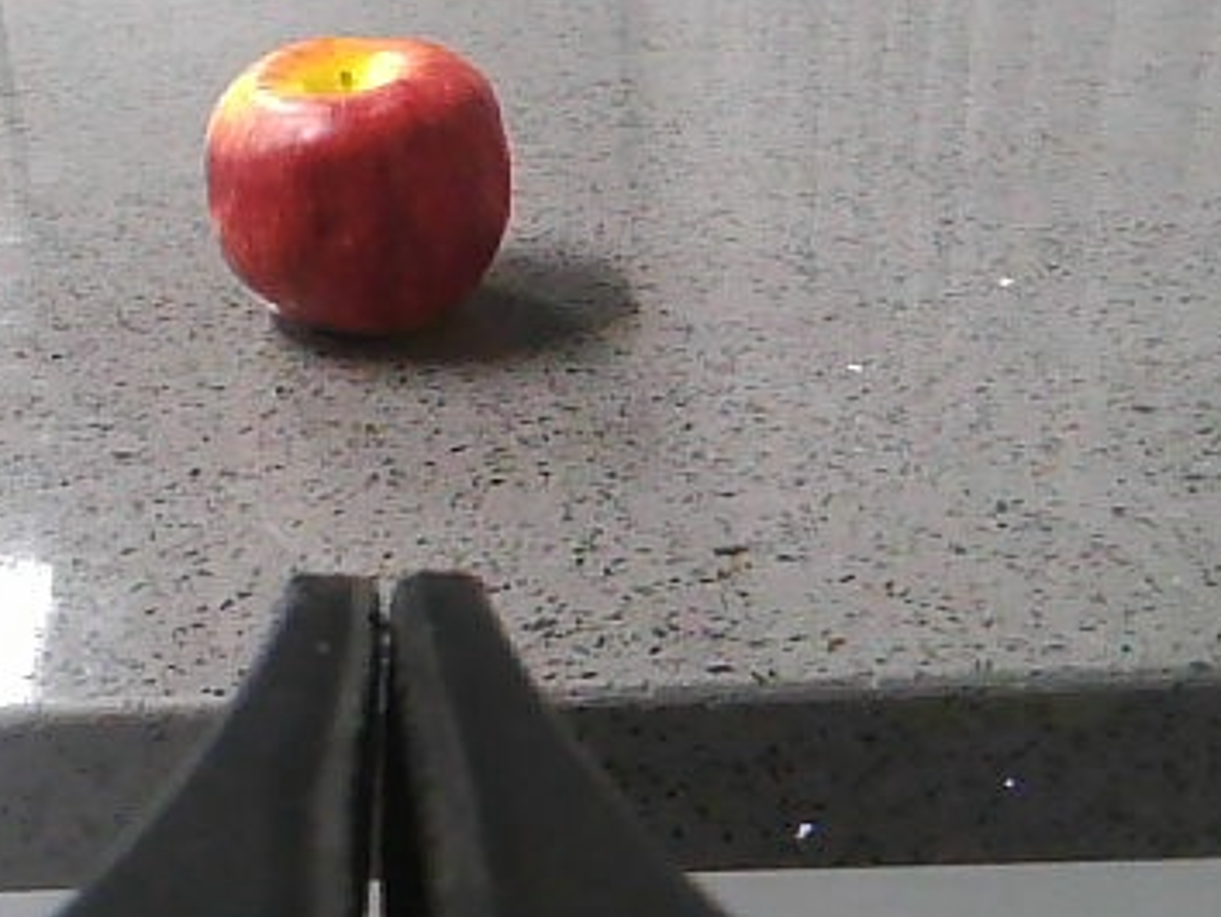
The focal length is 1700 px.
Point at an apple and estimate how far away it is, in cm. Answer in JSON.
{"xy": [356, 146], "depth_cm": 37.2}
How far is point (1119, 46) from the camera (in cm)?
56.2
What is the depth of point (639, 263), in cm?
43.6
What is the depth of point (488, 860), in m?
0.08
